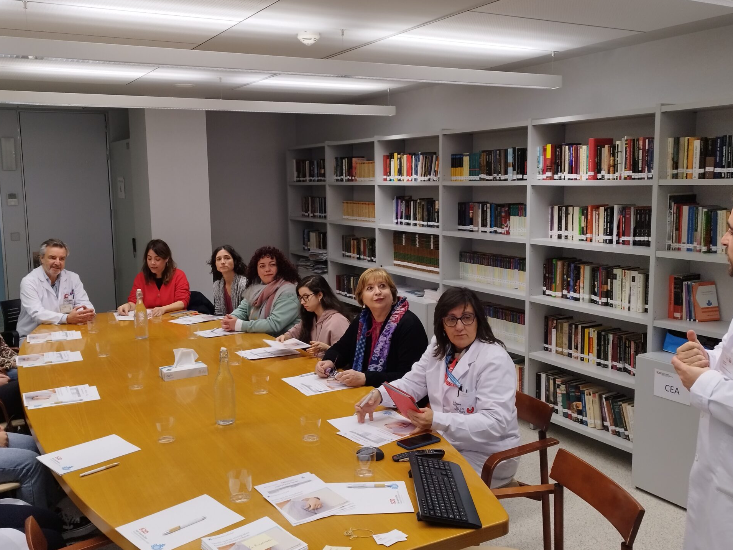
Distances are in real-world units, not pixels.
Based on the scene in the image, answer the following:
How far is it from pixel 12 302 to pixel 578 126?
493 cm

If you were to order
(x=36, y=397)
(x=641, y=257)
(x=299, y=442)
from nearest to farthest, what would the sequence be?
(x=299, y=442), (x=36, y=397), (x=641, y=257)

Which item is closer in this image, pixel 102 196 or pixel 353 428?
pixel 353 428

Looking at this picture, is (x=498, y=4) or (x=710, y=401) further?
(x=498, y=4)

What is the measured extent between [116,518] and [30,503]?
4.34ft

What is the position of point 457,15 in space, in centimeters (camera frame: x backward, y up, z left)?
(-358, 139, -49)

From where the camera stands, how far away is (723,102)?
12.1 ft

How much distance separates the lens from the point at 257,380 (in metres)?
3.31

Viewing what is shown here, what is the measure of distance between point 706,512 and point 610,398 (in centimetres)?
224

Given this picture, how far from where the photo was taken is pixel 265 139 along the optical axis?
8214 mm

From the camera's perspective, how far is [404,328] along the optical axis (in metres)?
3.60

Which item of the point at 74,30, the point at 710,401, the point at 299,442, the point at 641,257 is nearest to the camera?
the point at 710,401

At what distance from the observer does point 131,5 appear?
10.7 ft

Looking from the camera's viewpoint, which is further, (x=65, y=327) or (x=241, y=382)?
(x=65, y=327)

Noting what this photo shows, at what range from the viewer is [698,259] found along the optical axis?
3.83 meters

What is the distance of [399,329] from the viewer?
3.61m

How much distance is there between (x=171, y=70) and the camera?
4.76m

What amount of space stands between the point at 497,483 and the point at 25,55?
9.18 feet

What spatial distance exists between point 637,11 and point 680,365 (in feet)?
6.98

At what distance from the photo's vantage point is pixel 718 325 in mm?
3979

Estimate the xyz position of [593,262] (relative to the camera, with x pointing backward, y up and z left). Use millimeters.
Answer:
(-4893, 91, -1635)

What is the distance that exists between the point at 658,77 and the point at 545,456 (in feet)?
8.96

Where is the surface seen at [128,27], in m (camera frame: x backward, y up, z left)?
(-3.69, 1.41, 1.35)
